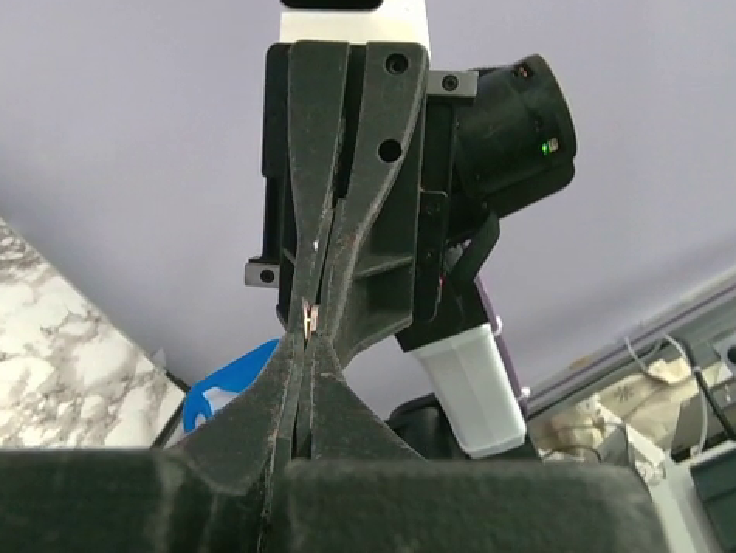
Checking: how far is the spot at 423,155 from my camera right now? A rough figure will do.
24 centimetres

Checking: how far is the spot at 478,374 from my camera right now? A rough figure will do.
42 centimetres

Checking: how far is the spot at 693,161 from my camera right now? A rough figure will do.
67 centimetres

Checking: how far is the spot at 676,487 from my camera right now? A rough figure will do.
268 centimetres

